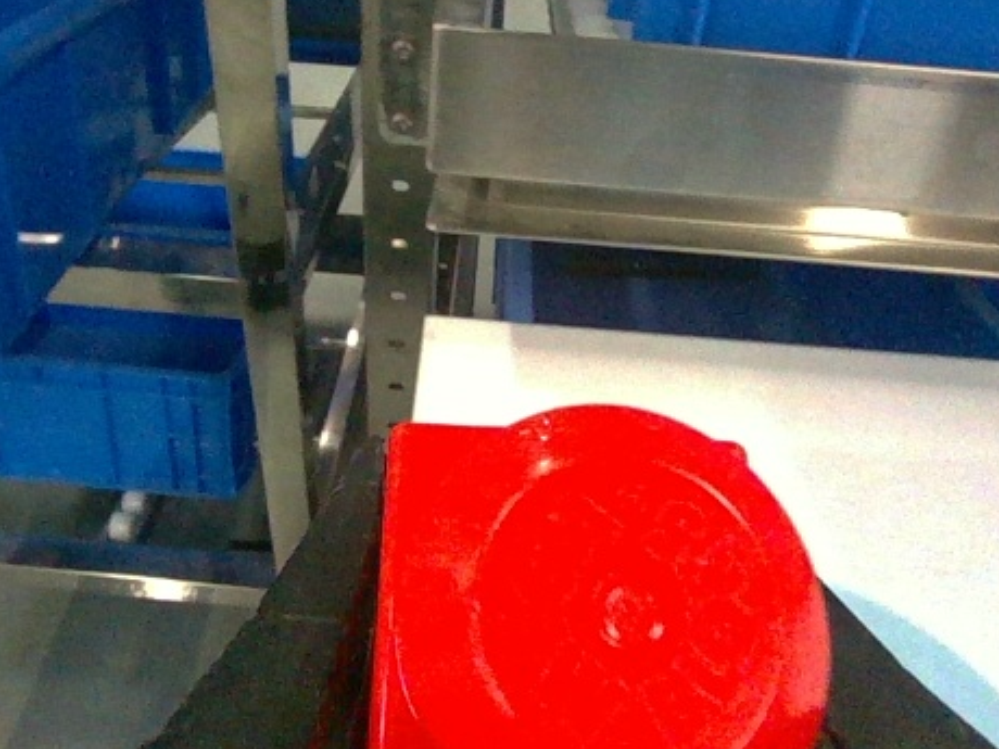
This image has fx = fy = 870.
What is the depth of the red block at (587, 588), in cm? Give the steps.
Actual span ≈ 3.2 cm
Opposite edges: (378, 588), (819, 588)
Apparent span = 819 − 378 = 441 px
Depth = focal length × actual span ÷ apparent span = 870 × 3.2 ÷ 441 = 6.3 cm
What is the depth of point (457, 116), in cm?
38.2
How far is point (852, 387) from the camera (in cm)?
45.5
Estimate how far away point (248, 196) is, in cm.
54.5
